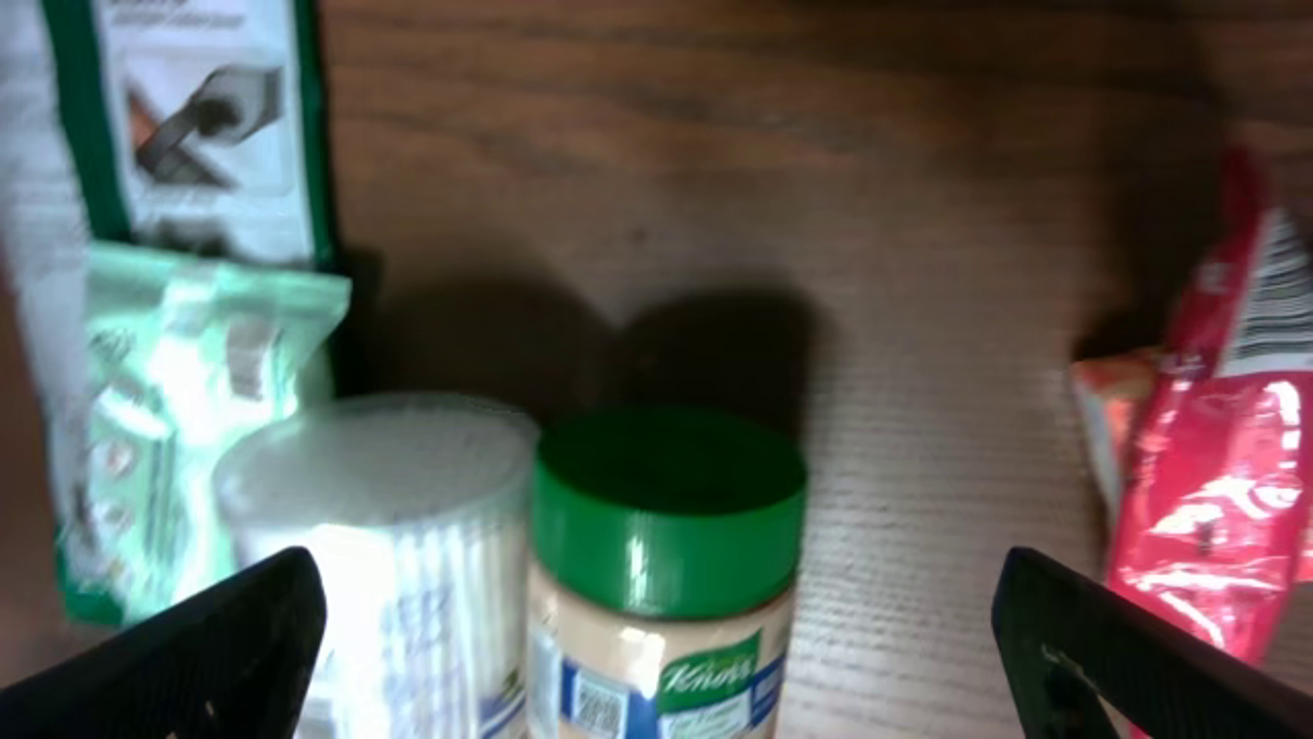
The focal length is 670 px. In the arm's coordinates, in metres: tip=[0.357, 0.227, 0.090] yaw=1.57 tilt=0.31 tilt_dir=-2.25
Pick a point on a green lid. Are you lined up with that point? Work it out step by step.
Green lid: pixel (671, 483)
Where the gripper would land: (708, 477)
Offset right in the picture ≈ -0.008 m
Offset up in the picture ≈ -0.002 m
Picture right, in the arm's axes = (cos(yaw), sin(yaw)) = (cos(1.57), sin(1.57)) = (0.001, 1.000)
Picture up, in the arm's axes = (-sin(yaw), cos(yaw)) = (-1.000, 0.001)
Move = offset right · picture right + offset up · picture up = -0.008 · (0.001, 1.000) + (-0.002) · (-1.000, 0.001) = (0.002, -0.008) m
Target = tip + move = (0.357, 0.227) + (0.002, -0.008) = (0.359, 0.219) m
Length of the move = √(0.002² + (-0.008)²) = 0.008 m
Lined up (within 0.02 m)? 0.008 < 0.02, so yes
